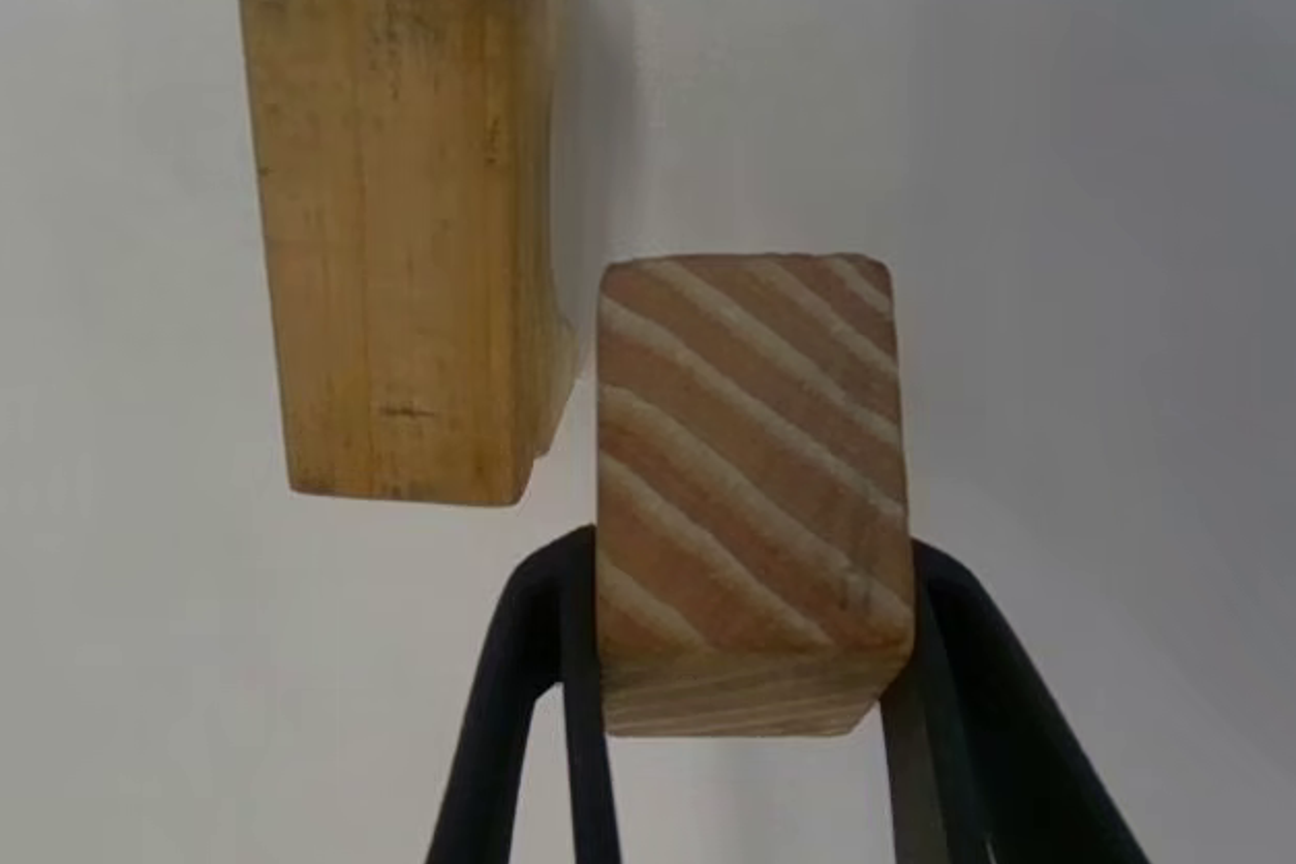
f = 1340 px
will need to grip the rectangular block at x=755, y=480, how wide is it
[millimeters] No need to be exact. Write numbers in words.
twenty-five millimetres
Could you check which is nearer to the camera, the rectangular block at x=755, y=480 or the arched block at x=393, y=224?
the rectangular block
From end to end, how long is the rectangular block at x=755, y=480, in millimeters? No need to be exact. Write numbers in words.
forty-two millimetres
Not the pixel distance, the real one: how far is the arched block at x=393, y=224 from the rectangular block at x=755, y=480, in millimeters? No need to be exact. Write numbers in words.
sixty millimetres
